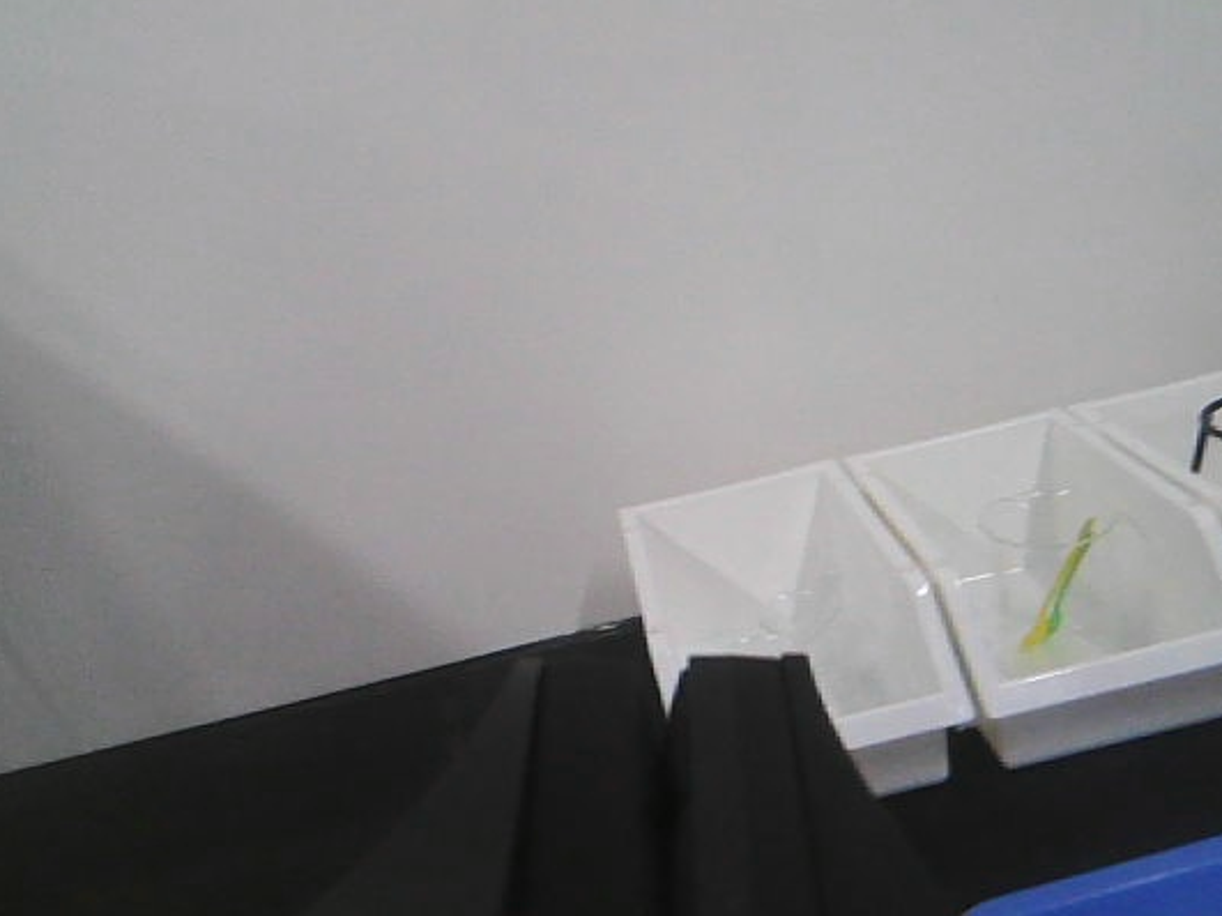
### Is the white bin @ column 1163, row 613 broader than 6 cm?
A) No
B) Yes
B

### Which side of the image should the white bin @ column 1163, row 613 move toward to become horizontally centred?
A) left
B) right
A

